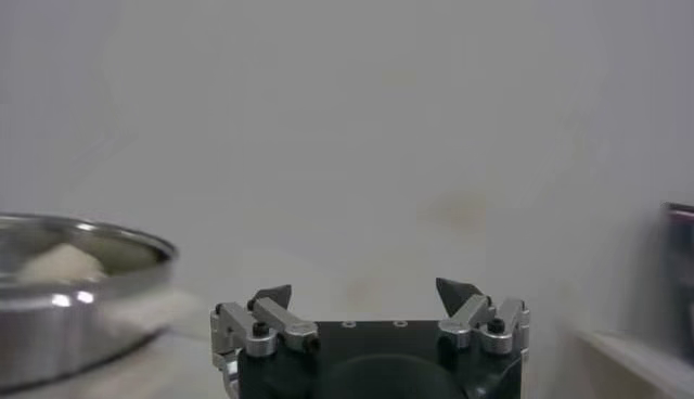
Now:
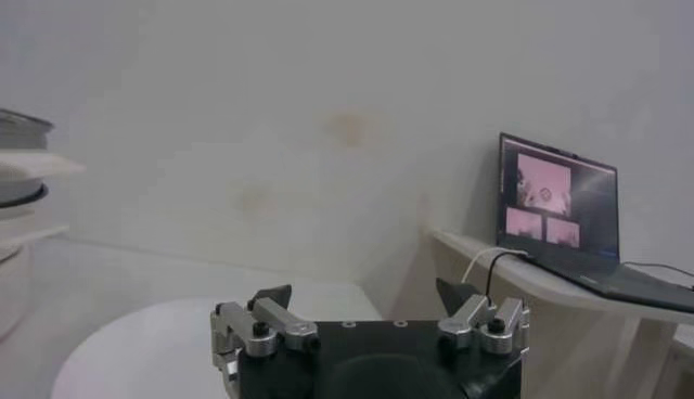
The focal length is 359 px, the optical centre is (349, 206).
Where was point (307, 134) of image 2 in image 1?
[419, 221]
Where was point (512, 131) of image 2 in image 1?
[682, 199]
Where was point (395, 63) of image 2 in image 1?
[515, 135]
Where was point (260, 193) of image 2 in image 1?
[371, 287]
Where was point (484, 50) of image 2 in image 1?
[627, 106]
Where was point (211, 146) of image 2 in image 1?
[321, 240]
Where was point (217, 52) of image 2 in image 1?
[325, 146]
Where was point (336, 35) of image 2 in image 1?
[446, 113]
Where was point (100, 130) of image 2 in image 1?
[220, 230]
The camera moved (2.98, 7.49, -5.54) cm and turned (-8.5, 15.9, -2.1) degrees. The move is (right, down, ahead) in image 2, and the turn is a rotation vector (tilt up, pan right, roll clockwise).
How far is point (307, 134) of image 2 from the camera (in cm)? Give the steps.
Match in image 1: (419, 221)
Lens distortion: small
With the camera's turn undone = (419, 221) rotated by (8.5, -15.9, 2.1) degrees = (319, 168)
Disparity in y = 168 − 134 = 34 px
Pixels from centre = 168 − 206 = -38 px
Depth = (focal length × move down − pixels from centre × move ahead) ÷ disparity = (359 × 7.49 − (-38) × (-5.54)) ÷ 34 = (2688.91 − 210.52) ÷ 34 = 2478.39 ÷ 34 = 72.9 cm
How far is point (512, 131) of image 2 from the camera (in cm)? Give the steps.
Match in image 1: (682, 199)
Lens distortion: small
With the camera's turn undone = (682, 199) rotated by (8.5, -15.9, 2.1) degrees = (535, 160)
Disparity in y = 160 − 131 = 29 px
Pixels from centre = 160 − 206 = -46 px
Depth = (focal length × move down − pixels from centre × move ahead) ÷ disparity = (359 × 7.49 − (-46) × (-5.54)) ÷ 29 = (2688.91 − 254.84) ÷ 29 = 2434.07 ÷ 29 = 83.9 cm
